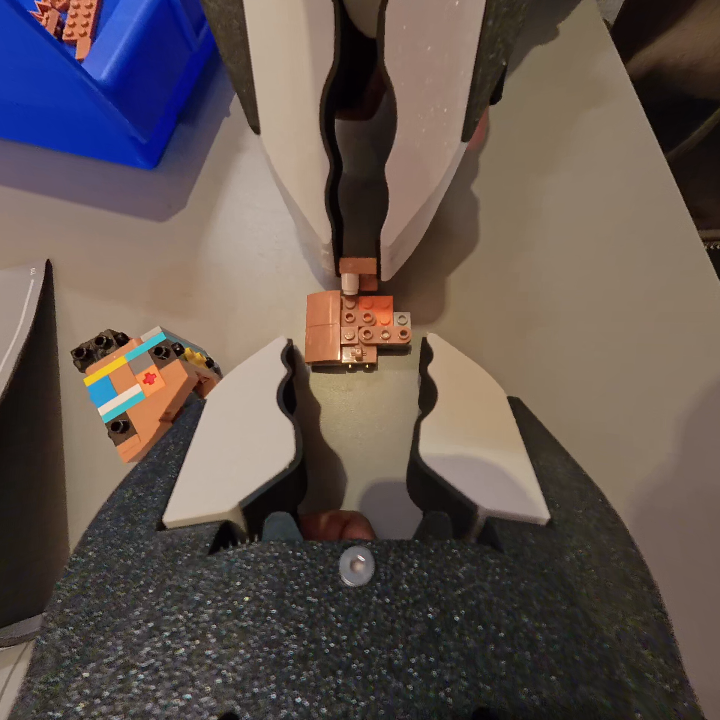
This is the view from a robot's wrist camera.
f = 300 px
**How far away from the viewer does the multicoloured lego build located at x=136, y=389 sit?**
about 0.109 m

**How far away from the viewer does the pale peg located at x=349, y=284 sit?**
about 0.131 m

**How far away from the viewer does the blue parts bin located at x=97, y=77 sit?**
about 0.119 m

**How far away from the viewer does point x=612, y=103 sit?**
about 0.179 m

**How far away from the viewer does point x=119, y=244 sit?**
about 0.161 m

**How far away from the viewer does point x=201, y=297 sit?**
about 0.153 m

